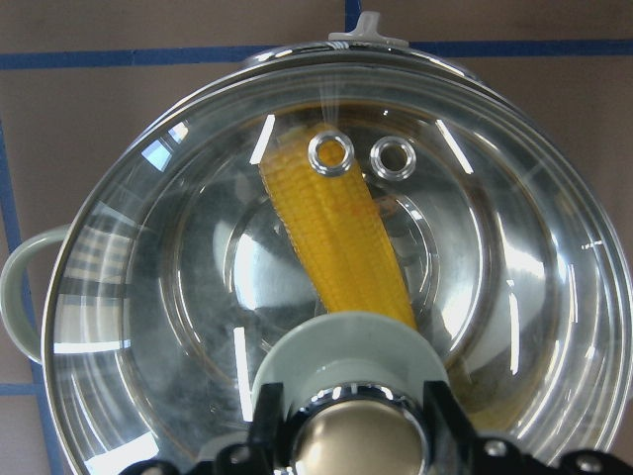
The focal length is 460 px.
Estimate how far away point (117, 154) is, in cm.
31.0
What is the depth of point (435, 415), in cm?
13.8
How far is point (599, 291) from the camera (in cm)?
19.9
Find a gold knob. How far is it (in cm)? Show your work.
Position in the image: (361, 439)
Opposite edges: (298, 437), (419, 437)
Span in the image = 419 - 298 = 121 px
Actual span ≈ 3.6 cm
Depth = focal length · actual span / span in the image = 460 · 3.6 / 121 = 13.7 cm
